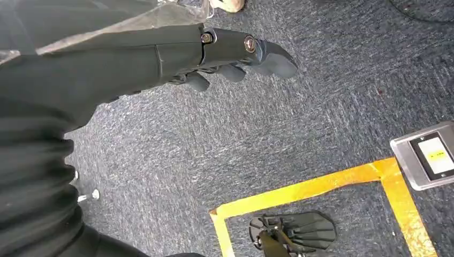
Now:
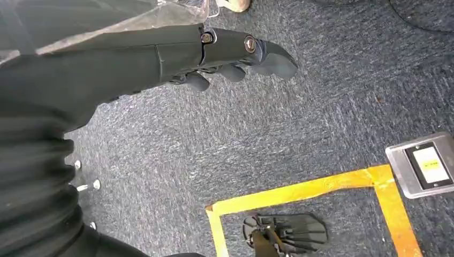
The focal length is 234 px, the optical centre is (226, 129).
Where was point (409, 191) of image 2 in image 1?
[417, 183]
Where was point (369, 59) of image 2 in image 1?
[368, 52]
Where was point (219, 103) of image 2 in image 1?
[218, 105]
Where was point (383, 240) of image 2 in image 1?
[393, 234]
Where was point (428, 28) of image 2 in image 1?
[426, 19]
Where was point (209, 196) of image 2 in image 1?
[213, 199]
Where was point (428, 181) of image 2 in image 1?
[435, 172]
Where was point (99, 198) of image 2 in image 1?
[99, 208]
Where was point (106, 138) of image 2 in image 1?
[103, 146]
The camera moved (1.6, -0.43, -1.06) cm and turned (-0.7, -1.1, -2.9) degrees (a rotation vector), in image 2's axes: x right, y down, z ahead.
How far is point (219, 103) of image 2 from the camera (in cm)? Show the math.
In image 1: (218, 105)
Lens distortion: small
Corrected for the turn = (218, 105) rotated by (0.7, 1.1, 2.9) degrees = (224, 102)
Disparity in x = 224 - 219 = 5 px, too small to triangulate
Depth ≈ 78.9 cm
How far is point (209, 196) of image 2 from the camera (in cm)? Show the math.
In image 1: (213, 199)
Lens distortion: small
Corrected for the turn = (213, 199) rotated by (0.7, 1.1, 2.9) degrees = (214, 195)
Disparity in x = 214 - 209 = 5 px, too small to triangulate
Depth ≈ 80.0 cm
